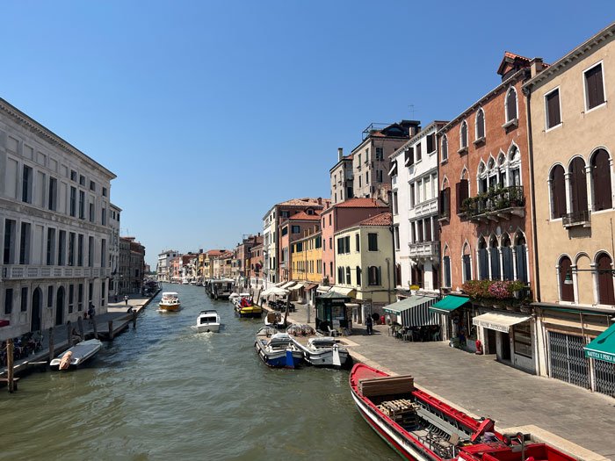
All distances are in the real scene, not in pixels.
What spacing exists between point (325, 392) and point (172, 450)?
750 centimetres

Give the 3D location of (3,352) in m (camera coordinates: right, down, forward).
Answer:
(-14.99, 6.03, 22.20)

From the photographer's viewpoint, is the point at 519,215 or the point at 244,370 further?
the point at 244,370

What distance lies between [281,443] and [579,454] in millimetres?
8010

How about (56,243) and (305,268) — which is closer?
(56,243)

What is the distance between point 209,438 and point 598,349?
11.9 meters

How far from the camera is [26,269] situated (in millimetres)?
28938

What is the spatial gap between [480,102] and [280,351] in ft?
52.2

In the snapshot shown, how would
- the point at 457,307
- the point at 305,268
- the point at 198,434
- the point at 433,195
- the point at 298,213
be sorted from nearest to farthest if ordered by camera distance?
1. the point at 198,434
2. the point at 457,307
3. the point at 433,195
4. the point at 305,268
5. the point at 298,213

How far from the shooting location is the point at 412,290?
94.9 ft

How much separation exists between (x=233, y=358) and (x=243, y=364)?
2.03 meters

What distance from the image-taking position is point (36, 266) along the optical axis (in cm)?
3033

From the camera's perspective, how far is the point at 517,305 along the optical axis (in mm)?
18000

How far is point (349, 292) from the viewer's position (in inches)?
1405

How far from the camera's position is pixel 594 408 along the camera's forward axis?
13125mm

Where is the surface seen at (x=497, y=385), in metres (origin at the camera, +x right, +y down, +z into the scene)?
(6.87, 5.62, 16.25)

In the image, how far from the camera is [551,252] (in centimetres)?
1661

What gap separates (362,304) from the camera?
113ft

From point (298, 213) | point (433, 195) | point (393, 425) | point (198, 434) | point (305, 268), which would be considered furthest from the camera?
point (298, 213)

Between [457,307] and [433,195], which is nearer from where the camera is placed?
[457,307]

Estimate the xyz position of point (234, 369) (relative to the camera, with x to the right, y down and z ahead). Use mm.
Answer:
(-3959, 7491, 24266)

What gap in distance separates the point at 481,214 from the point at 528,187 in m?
2.72

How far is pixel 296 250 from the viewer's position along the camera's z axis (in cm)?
6141
